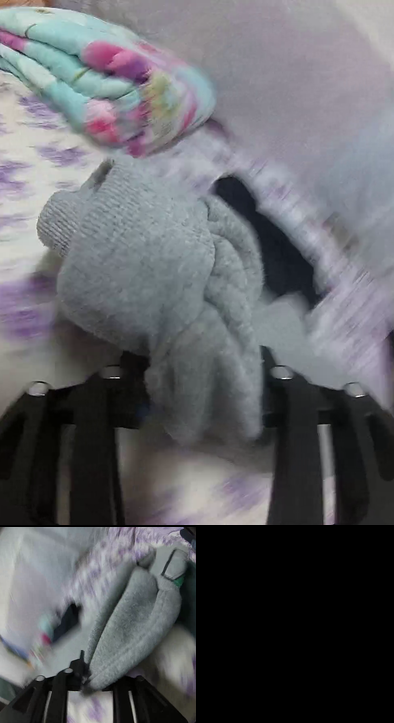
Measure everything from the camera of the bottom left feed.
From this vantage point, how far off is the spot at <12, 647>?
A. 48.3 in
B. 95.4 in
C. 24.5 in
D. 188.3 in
A
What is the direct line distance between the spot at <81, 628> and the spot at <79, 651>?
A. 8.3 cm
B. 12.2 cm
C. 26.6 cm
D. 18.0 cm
A
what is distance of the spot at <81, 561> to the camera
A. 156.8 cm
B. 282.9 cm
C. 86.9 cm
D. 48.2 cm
D
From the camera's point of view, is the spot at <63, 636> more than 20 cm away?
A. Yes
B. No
A
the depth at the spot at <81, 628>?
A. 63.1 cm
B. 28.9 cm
B
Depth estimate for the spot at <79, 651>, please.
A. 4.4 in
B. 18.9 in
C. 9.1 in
C
